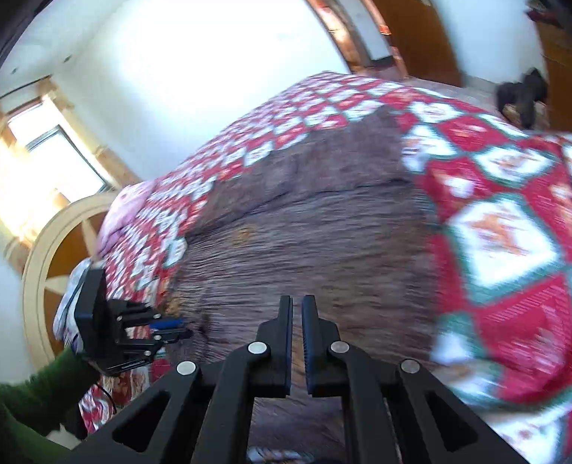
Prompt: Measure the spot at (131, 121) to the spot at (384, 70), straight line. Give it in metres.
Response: 3.55

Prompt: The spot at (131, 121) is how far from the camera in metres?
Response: 1.95

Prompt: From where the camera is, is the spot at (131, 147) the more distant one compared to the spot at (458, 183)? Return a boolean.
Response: True

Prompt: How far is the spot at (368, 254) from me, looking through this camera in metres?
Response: 0.20

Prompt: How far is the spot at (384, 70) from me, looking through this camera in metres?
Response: 2.67

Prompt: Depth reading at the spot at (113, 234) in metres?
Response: 1.25

